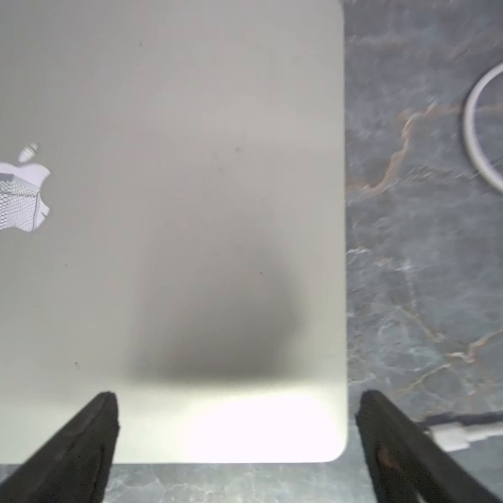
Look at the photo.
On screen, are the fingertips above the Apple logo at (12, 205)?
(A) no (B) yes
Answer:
(A)
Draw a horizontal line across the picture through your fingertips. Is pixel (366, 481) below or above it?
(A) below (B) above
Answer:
(A)
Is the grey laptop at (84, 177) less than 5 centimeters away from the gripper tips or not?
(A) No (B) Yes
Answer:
(A)
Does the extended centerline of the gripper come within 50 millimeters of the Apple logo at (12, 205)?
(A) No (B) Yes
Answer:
(A)
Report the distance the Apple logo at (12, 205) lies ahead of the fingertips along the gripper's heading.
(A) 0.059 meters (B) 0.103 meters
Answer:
(A)
